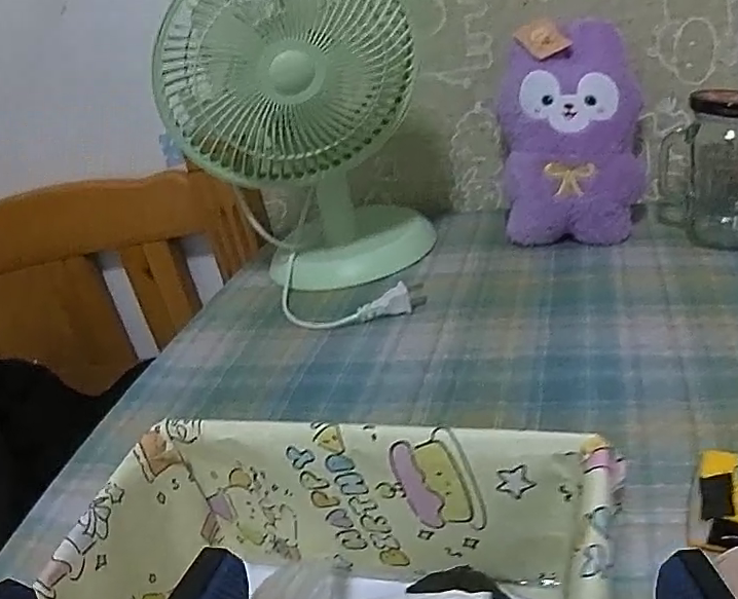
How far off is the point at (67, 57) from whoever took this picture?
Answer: approx. 765 mm
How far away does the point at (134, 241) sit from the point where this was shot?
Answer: approx. 843 mm
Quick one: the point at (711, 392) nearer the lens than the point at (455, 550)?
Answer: no
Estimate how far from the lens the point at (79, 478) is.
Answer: approx. 428 mm
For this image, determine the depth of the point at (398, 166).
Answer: approx. 726 mm
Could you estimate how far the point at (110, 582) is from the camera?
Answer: approx. 230 mm
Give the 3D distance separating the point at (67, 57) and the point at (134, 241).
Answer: approx. 286 mm
